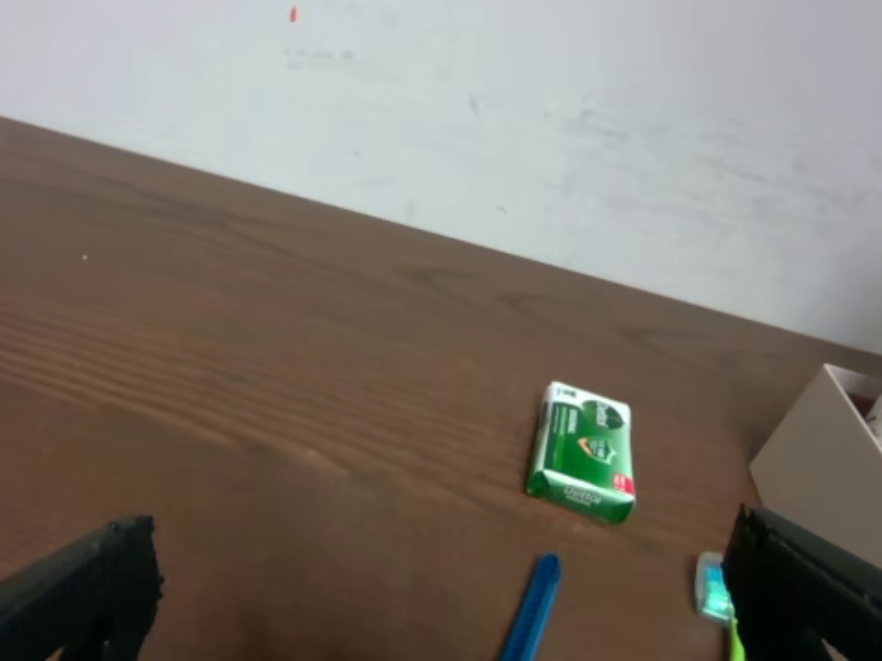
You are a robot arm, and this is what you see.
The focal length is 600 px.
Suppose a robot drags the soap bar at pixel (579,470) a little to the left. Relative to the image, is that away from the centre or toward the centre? toward the centre
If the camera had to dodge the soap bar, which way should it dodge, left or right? left
